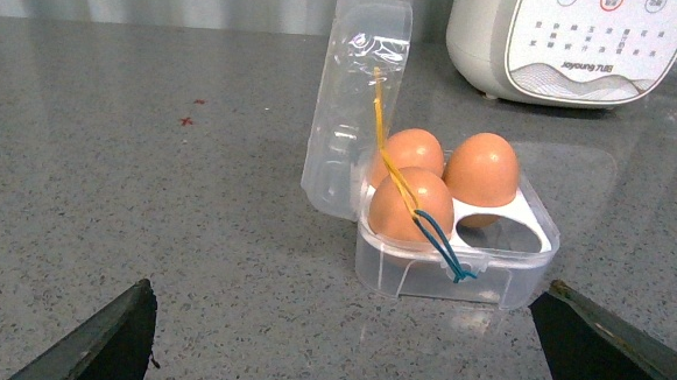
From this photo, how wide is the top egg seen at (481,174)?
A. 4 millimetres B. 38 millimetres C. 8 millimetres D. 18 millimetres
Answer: B
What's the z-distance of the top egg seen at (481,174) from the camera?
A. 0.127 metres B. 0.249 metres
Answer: B
